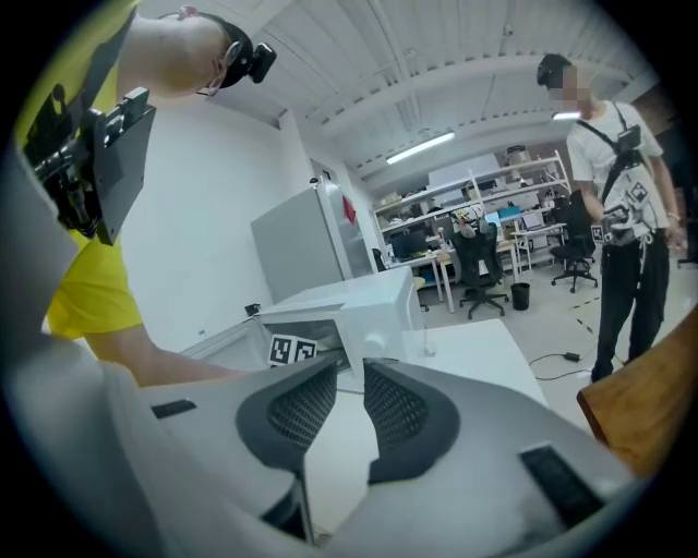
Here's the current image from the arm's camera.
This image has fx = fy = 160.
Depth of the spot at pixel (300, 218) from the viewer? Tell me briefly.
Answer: Seen from the camera, the spot at pixel (300, 218) lies at a depth of 78.7 centimetres.
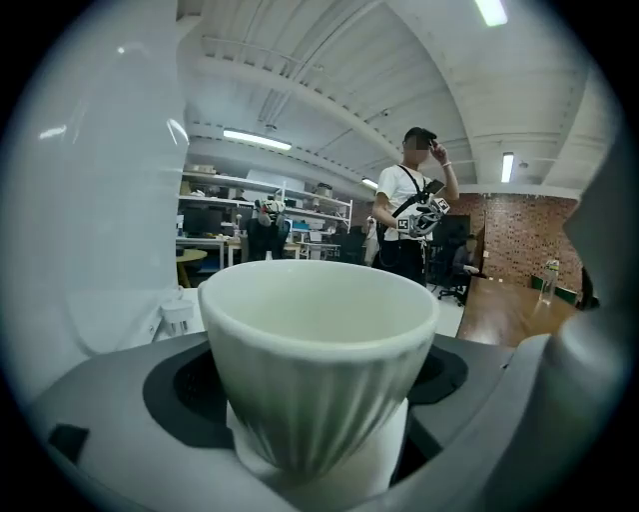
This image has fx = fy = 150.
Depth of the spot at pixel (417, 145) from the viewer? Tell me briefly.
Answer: Seen from the camera, the spot at pixel (417, 145) lies at a depth of 74.8 centimetres.
